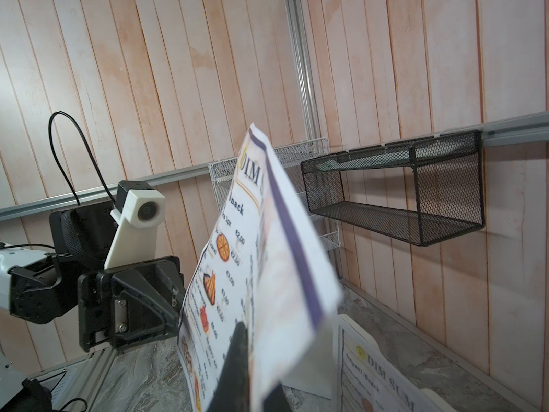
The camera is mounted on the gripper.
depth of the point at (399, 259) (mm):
574
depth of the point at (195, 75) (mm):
643
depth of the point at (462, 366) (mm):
451
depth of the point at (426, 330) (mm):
546
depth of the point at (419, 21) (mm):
419
